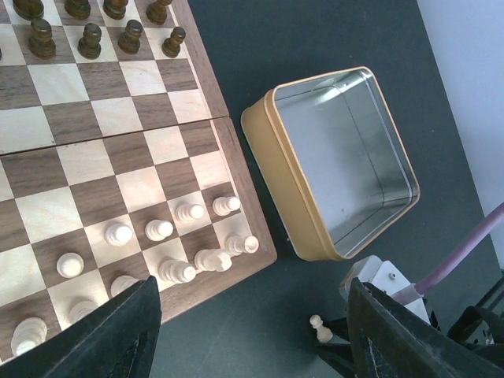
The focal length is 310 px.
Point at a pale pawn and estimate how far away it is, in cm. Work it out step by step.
Position in the image: (223, 205)
Opposite edges: (212, 206), (240, 205)
Apparent span = √((240 − 212)² + (206 − 205)²) = 28 px
Physical span ≈ 2.4 cm
Distance = focal length × physical span ÷ apparent span = 310 × 2.4 ÷ 28 = 26.6 cm
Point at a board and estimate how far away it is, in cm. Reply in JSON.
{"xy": [118, 137], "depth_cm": 23.0}
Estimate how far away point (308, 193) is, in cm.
28.5
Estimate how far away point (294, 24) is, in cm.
40.5
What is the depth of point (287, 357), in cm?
30.4
